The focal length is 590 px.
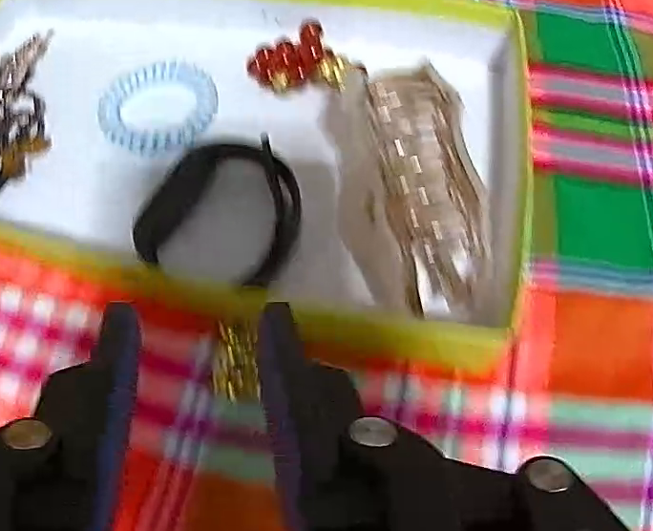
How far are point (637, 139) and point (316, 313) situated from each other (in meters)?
0.174

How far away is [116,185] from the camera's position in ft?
0.751

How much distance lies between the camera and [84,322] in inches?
7.98

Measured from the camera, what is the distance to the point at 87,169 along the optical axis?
0.233m

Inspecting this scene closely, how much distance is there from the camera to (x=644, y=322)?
0.199m

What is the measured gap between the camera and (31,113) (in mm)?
242

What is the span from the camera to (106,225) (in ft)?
0.722

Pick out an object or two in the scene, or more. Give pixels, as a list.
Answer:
- black band (219,213)
- blue coil tie (157,105)
- yellow-green tray (189,273)

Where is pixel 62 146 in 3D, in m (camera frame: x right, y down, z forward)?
(-0.117, -0.052, 0.239)

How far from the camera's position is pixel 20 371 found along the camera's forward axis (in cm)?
19.2

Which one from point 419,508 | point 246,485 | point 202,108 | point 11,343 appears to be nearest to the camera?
point 419,508

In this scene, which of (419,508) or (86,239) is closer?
(419,508)

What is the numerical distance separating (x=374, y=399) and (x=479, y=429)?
3.7 centimetres

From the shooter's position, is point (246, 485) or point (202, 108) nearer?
point (246, 485)

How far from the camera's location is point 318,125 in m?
0.242

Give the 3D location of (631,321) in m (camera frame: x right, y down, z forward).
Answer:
(0.116, 0.024, 0.200)

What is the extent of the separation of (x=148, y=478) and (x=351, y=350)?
0.258ft

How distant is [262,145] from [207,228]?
0.038 m
